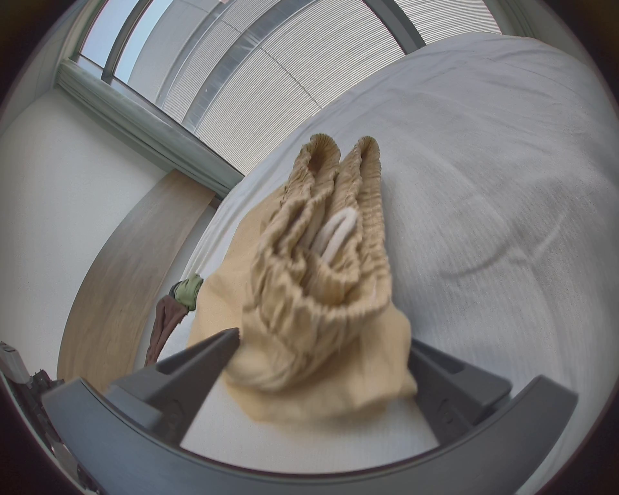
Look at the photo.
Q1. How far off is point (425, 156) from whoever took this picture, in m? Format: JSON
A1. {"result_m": 0.108}

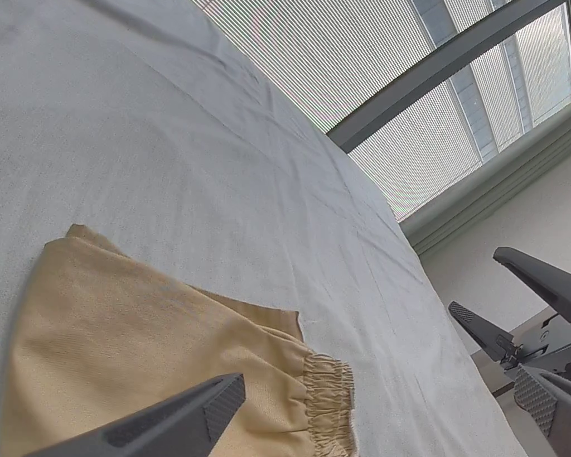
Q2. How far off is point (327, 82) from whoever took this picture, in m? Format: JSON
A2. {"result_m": 1.217}

